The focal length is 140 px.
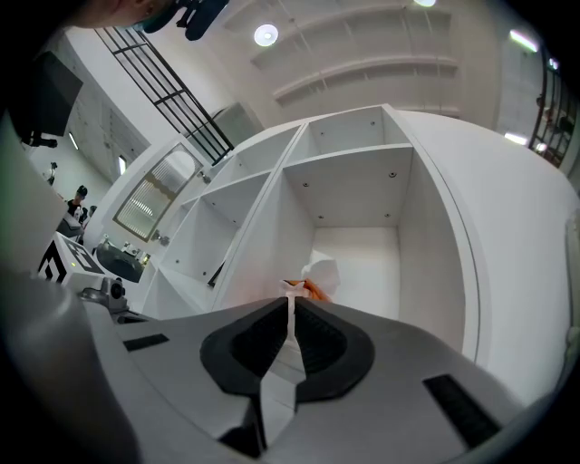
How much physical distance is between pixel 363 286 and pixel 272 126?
439.1 centimetres

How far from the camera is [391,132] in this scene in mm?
271

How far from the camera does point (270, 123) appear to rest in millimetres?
3224

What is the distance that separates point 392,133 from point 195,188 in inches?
37.71

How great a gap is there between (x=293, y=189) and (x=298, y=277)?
22.7cm

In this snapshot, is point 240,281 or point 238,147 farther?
point 238,147

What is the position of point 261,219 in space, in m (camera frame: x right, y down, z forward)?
(-0.052, -0.021, 0.234)

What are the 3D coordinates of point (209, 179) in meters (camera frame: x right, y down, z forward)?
(-0.531, -0.338, 0.780)

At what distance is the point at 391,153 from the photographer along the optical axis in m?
0.184

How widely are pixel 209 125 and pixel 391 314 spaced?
348.6 centimetres

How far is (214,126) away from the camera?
2125 millimetres

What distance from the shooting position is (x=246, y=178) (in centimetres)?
35.2

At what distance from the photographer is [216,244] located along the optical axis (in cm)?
56.9

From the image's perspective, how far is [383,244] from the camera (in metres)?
0.333

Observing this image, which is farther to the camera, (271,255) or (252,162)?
(252,162)

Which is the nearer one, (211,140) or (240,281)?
(240,281)

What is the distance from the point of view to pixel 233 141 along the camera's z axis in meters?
3.358
